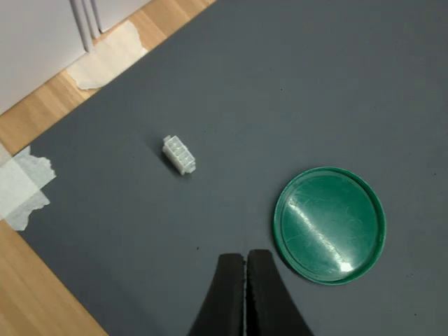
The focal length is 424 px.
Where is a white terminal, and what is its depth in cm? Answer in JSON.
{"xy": [180, 155], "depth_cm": 30.3}
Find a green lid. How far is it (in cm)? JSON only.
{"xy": [329, 223], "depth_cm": 31.9}
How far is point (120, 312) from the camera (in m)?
0.291
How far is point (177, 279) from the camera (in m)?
0.300
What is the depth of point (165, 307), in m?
0.295
